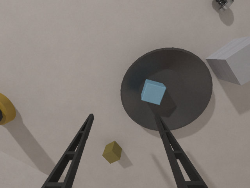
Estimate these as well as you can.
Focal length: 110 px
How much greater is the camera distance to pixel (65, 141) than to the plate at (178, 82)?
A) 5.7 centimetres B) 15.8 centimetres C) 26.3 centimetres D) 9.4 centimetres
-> D) 9.4 centimetres
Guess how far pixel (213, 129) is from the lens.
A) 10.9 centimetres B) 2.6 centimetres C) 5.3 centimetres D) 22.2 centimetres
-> D) 22.2 centimetres
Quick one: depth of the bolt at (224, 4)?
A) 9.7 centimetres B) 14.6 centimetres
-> B) 14.6 centimetres
